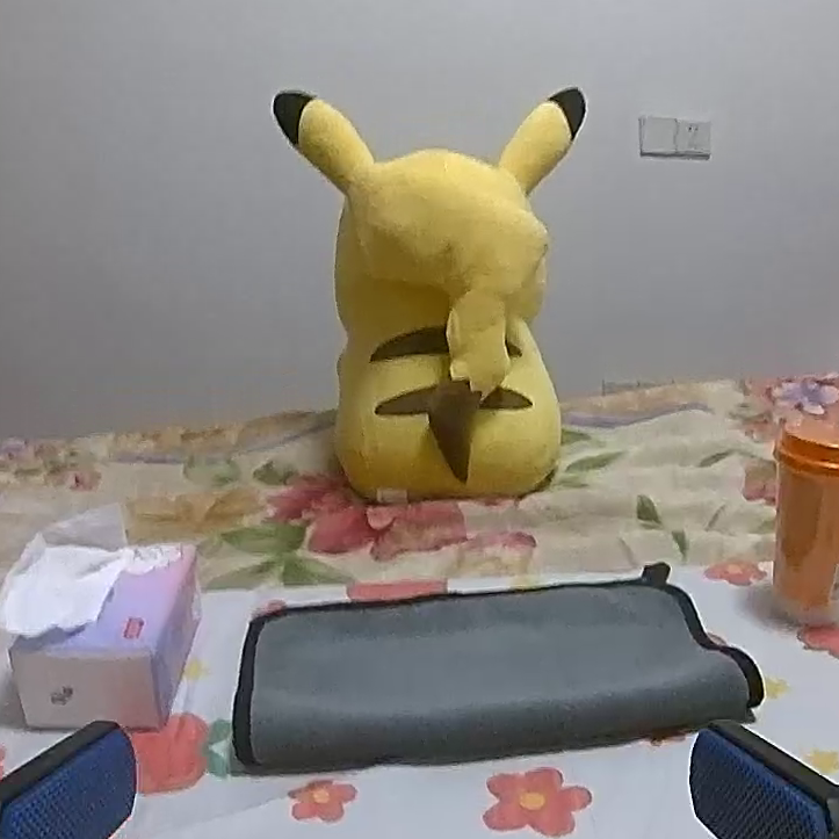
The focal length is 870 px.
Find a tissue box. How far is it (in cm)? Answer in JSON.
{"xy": [117, 666], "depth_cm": 47.4}
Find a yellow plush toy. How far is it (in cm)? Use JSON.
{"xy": [440, 252], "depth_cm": 78.8}
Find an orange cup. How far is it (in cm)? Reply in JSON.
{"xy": [832, 467], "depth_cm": 53.6}
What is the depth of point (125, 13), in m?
1.52
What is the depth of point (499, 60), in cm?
166.4
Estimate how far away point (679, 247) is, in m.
1.86
